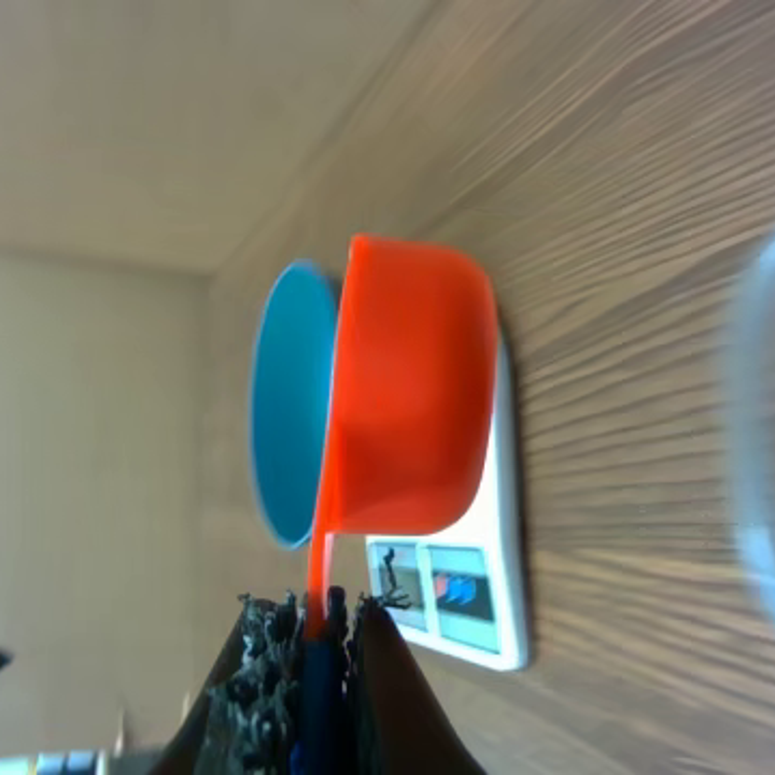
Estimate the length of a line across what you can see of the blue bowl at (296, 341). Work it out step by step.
True span ≈ 16.8 cm
Edges: (277, 538), (302, 261)
Apparent span = √((302 − 277)² + (538 − 261)²) = 278 px
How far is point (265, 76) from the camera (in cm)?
59.4
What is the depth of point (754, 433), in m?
0.172
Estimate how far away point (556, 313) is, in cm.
35.5
